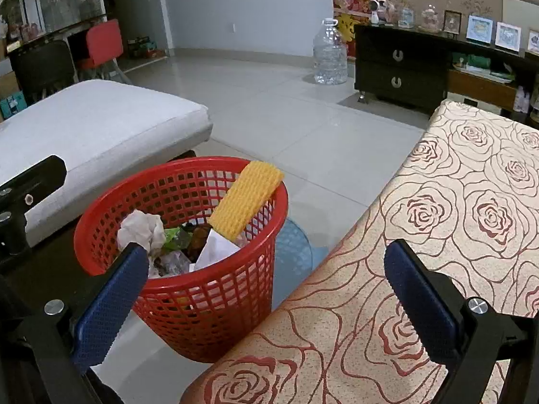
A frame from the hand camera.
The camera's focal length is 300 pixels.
- If the image were cropped to keep only x >= width / 2, would the white tissue wad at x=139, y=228 be cut out?
= yes
- Which has fewer pixel columns between it and the image's right edge: the white tissue wad or the yellow sponge?
= the yellow sponge
